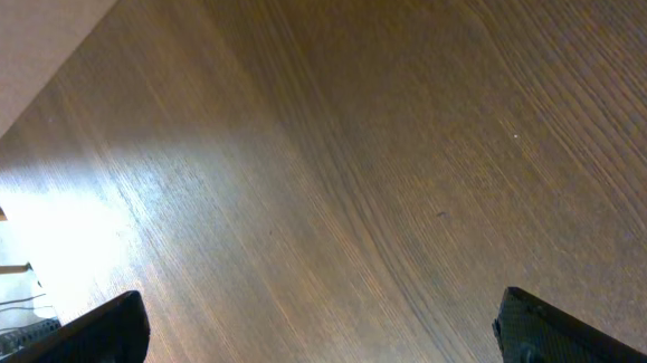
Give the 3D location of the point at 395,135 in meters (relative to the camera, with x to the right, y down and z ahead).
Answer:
(0.059, -0.038, 0.300)

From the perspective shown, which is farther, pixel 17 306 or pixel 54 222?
pixel 17 306

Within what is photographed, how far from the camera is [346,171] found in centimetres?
31.5

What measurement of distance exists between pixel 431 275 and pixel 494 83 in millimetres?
159

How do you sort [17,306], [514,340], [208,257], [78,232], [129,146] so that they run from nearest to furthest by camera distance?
[514,340] < [208,257] < [129,146] < [78,232] < [17,306]

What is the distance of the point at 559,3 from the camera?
0.845 feet

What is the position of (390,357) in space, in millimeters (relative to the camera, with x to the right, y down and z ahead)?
(58, 152, 311)

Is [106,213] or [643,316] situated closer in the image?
[643,316]

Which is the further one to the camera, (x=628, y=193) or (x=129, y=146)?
(x=129, y=146)

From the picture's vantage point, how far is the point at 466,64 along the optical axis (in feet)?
0.918

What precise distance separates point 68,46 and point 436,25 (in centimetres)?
39.2

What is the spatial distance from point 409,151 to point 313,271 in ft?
0.451

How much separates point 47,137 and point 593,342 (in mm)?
537

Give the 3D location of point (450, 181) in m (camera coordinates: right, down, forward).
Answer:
(0.102, 0.000, 0.288)

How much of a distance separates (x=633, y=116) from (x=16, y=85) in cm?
59.0

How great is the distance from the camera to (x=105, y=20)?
39.4 centimetres

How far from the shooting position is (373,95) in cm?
30.4

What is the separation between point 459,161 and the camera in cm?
28.5

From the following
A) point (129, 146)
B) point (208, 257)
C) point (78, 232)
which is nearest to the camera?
point (208, 257)

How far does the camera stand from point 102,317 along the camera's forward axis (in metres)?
0.078

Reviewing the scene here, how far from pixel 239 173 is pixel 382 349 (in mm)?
205

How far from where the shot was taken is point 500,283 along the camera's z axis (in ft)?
0.918

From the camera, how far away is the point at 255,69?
1.111ft
